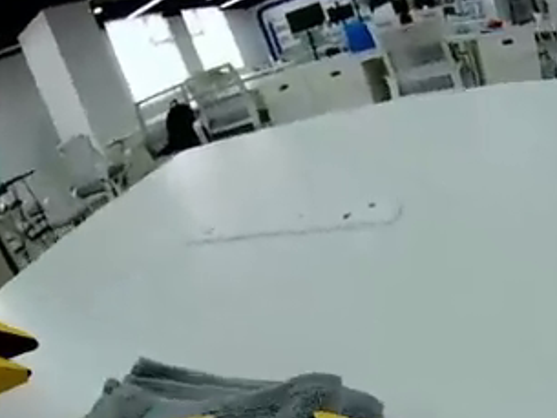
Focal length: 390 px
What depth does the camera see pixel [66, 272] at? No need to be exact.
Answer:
0.58 m
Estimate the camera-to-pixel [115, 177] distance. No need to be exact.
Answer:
3.61 m
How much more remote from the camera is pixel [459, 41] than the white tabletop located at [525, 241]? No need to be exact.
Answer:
1.89 m
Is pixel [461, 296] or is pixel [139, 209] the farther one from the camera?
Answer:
pixel [139, 209]
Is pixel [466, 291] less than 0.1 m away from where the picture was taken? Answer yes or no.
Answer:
no
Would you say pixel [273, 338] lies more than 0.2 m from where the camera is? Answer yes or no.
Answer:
yes
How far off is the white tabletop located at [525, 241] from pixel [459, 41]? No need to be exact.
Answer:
2.42 m
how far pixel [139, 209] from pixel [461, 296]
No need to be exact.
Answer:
0.68 m
